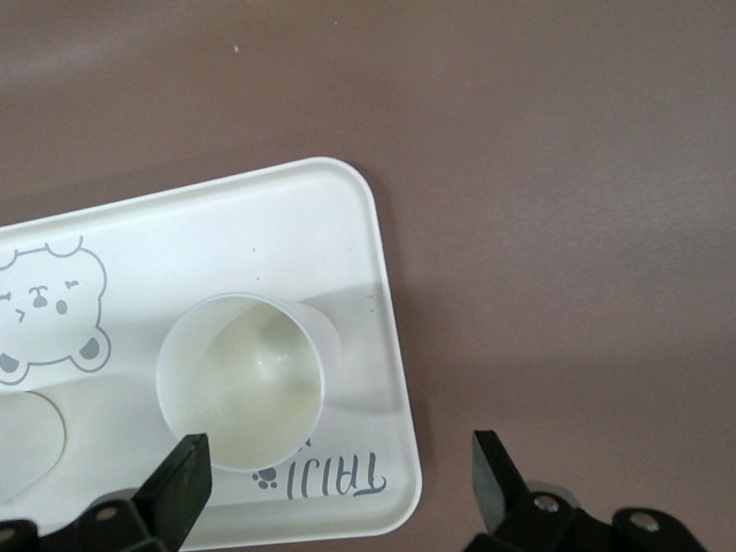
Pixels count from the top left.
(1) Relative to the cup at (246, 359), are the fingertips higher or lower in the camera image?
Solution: lower
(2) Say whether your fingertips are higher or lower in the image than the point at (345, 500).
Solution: higher
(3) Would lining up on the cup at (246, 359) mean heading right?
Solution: no
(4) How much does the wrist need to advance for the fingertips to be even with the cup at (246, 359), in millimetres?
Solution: 115
